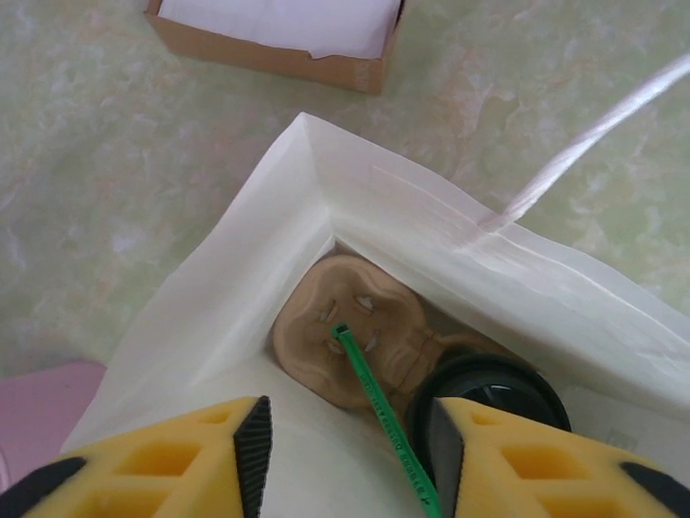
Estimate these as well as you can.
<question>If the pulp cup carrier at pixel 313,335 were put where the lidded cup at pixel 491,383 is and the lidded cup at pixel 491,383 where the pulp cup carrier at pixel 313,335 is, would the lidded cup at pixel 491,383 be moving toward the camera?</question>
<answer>no</answer>
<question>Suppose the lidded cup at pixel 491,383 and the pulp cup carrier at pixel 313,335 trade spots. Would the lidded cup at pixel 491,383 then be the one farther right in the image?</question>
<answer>no</answer>
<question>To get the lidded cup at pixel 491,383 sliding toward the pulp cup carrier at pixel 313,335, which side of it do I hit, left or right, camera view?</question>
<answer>right</answer>
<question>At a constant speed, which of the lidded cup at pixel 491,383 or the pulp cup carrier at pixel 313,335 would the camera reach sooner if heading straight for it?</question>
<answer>the lidded cup</answer>
